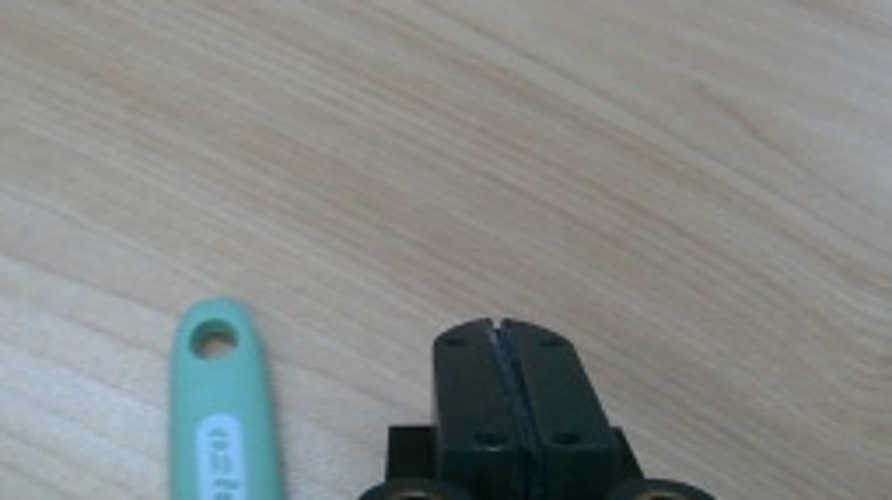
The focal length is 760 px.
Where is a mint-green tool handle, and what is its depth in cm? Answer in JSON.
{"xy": [225, 459], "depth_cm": 12.1}
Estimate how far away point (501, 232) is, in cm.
15.0
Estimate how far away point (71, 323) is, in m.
0.133
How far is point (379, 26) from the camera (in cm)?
17.0
